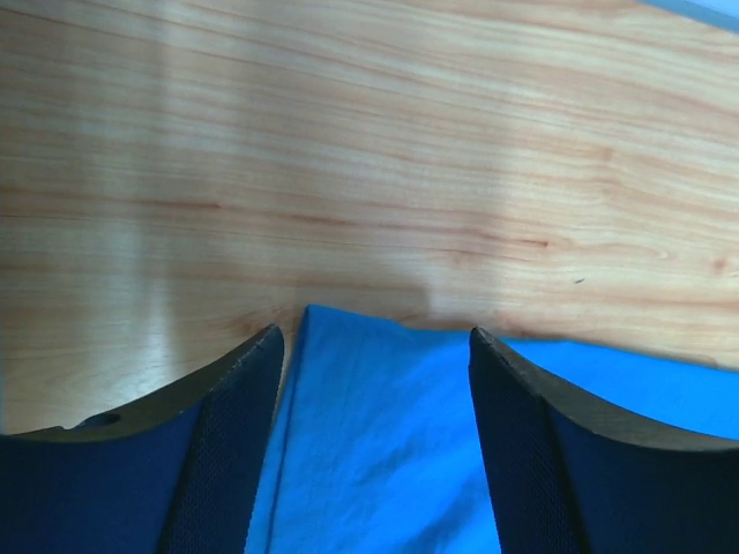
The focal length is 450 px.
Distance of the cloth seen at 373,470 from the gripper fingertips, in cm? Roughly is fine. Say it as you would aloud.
six centimetres
